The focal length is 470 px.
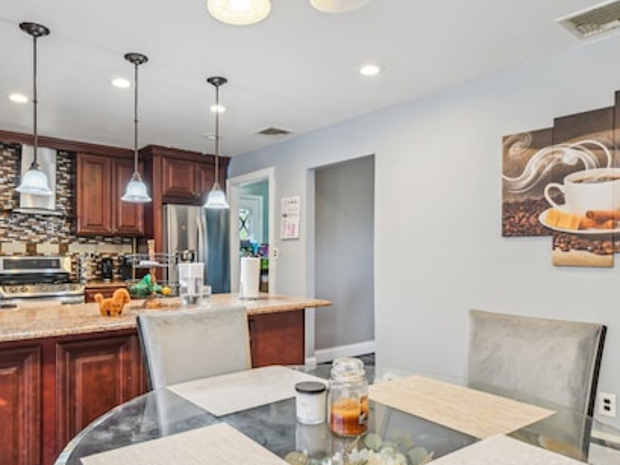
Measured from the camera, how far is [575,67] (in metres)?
2.79

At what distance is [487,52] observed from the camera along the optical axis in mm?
2811

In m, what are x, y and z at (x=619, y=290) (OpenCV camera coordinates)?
(1.63, 0.31, 2.60)

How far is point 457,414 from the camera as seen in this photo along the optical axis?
132 cm

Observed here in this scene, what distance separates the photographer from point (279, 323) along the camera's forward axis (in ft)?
9.80

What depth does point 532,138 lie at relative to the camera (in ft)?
9.64

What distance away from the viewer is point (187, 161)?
5136 mm

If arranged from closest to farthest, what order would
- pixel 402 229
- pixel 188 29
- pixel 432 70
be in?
pixel 188 29
pixel 432 70
pixel 402 229

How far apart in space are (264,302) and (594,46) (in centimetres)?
238

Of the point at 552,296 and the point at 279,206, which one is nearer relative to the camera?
the point at 552,296

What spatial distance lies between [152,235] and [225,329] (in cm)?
335

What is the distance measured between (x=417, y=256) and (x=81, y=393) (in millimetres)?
2397

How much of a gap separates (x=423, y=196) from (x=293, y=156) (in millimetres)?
1599

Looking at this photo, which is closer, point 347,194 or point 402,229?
point 402,229

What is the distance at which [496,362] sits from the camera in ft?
6.02

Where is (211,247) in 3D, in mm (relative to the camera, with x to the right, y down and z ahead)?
(-1111, 174, 5150)

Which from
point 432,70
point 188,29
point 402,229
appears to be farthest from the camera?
point 402,229

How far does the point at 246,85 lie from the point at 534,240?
2107 millimetres

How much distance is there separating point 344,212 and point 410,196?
1726 mm

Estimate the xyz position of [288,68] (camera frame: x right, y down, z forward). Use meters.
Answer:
(-0.14, -1.02, 2.97)

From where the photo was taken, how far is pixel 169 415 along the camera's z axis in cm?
127

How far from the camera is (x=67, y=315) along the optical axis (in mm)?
2336
